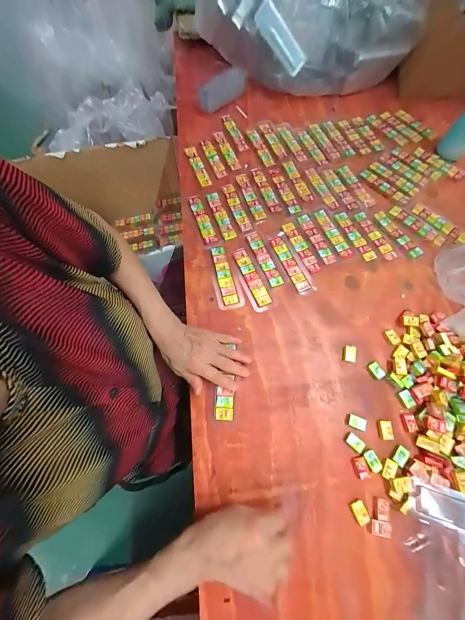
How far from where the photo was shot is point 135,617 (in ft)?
0.77

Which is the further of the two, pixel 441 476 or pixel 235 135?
pixel 235 135

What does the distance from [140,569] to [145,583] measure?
14 mm

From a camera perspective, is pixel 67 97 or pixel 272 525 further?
pixel 67 97

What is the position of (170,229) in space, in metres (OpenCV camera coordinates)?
(-0.208, -0.273, 0.793)

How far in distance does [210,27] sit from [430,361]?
924 mm

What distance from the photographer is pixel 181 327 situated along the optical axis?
1.216 feet

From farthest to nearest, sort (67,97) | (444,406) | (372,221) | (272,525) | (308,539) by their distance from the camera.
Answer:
(67,97) → (372,221) → (444,406) → (308,539) → (272,525)

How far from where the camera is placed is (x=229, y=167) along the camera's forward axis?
20.66 inches

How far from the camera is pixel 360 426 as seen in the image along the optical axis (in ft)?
1.16

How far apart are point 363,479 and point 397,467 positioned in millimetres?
52

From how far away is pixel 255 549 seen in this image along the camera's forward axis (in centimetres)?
25.9

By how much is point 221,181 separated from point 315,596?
68.8 centimetres

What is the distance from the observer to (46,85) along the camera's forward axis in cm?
131.6

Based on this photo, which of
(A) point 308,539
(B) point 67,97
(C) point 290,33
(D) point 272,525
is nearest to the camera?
(D) point 272,525

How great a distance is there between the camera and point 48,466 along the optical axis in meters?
0.20

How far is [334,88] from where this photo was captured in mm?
600

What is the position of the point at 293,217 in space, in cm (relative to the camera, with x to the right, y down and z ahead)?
(12.6, -19.1, 48.2)

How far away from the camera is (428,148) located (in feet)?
1.87

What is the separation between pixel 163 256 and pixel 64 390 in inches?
17.34

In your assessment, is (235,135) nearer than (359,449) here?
No

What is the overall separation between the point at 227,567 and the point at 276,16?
3.236 ft

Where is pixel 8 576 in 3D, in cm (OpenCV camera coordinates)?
(-20.4, 24.3, 21.4)
